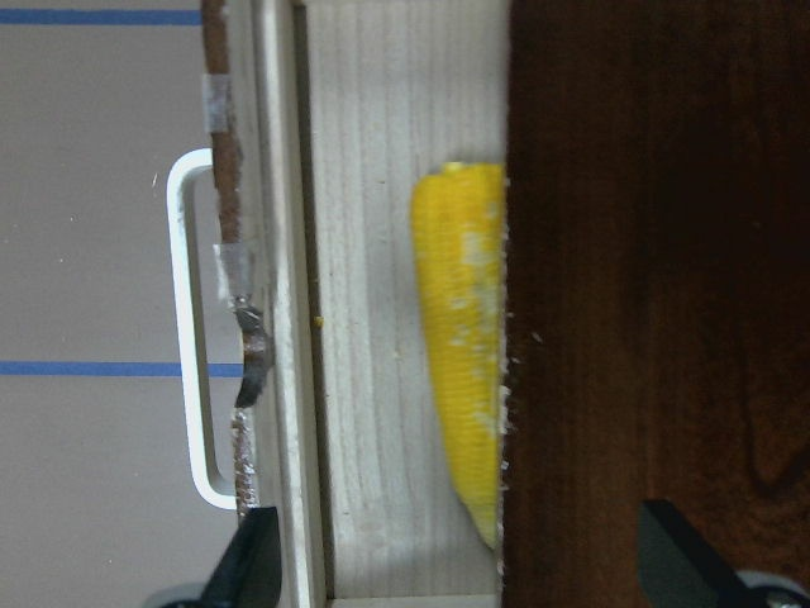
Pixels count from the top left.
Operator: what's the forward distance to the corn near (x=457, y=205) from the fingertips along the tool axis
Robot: 113 millimeters
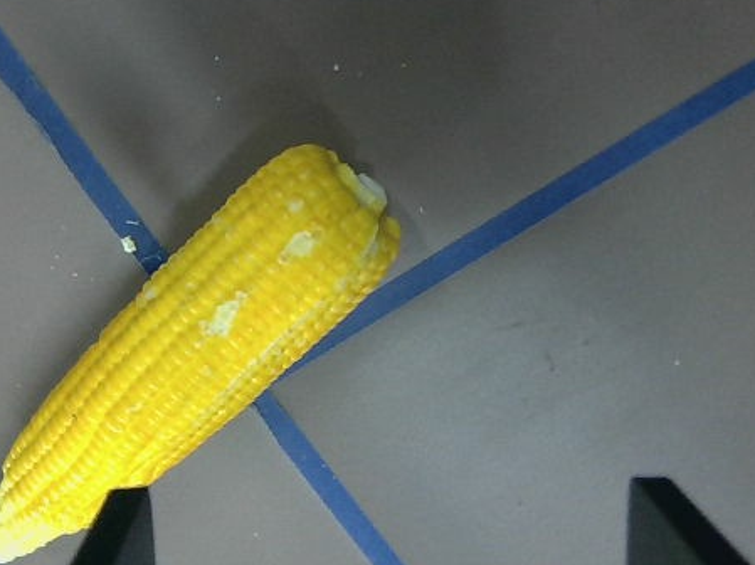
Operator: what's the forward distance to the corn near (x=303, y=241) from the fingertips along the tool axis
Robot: 66 millimeters
